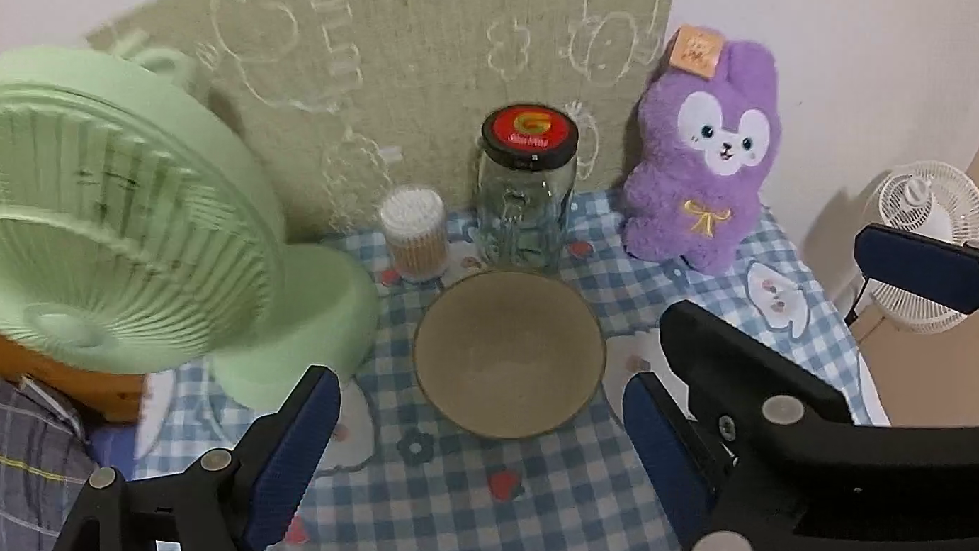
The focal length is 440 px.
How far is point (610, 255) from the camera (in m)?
0.407
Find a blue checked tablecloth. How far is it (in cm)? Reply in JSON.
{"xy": [446, 527], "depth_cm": 26.1}
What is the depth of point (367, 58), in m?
0.303
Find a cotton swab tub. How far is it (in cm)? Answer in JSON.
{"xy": [411, 234], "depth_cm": 34.5}
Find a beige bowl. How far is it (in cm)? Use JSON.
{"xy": [508, 354], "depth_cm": 31.6}
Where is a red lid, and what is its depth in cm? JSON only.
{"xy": [530, 132], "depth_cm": 30.5}
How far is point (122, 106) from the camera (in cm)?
9.4
